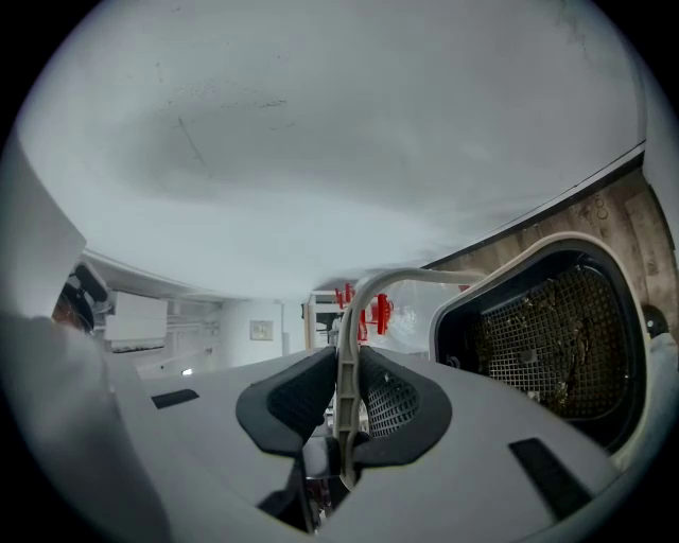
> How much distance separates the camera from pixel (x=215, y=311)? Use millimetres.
2633
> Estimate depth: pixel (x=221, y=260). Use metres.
0.641
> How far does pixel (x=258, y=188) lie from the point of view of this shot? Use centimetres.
26.2
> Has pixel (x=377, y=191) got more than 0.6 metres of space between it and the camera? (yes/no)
no
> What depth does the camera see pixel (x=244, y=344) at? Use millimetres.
2697
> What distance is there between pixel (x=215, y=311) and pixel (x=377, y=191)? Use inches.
145.0
